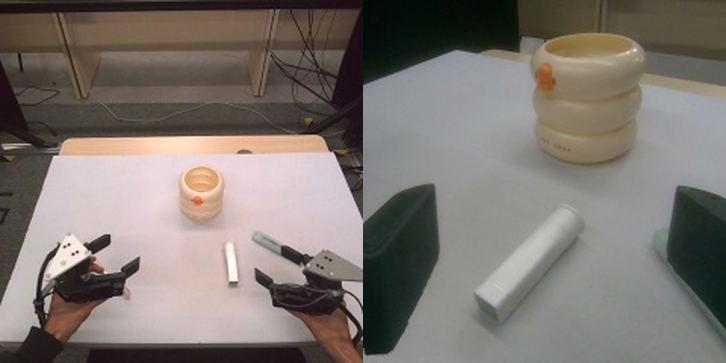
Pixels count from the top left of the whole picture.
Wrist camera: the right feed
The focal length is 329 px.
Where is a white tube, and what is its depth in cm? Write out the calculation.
Location: (530, 263)
Endpoints: (484, 310), (579, 216)
Size in the image = √((579 - 484)² + (310 - 216)²) = 134 px
Physical size ≈ 8.8 cm
Depth = focal length · physical size / size in the image = 329 · 8.8 / 134 = 21.6 cm
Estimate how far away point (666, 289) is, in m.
0.203
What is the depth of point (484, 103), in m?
0.448
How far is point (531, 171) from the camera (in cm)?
31.4
